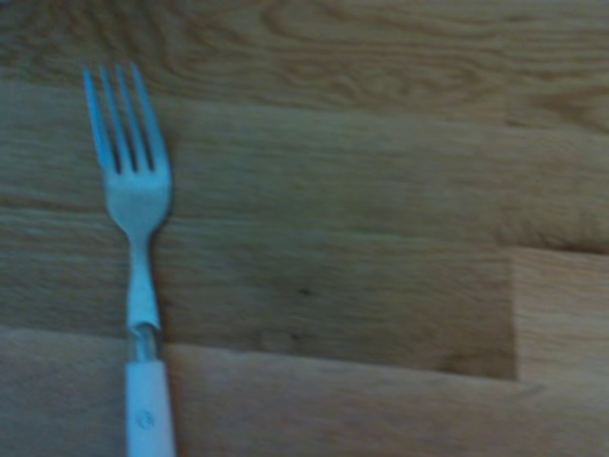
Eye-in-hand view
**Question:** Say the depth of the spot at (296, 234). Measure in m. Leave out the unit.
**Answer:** 0.238

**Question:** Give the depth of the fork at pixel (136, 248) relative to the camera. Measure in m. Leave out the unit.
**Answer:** 0.232

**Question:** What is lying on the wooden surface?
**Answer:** a fork

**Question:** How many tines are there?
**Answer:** four

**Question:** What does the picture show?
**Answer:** A blurry view of a metal fork with a pale handle lying on a wooden surface made of planks.

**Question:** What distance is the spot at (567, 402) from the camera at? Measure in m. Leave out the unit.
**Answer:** 0.219

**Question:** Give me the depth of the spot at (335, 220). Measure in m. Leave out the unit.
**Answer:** 0.239

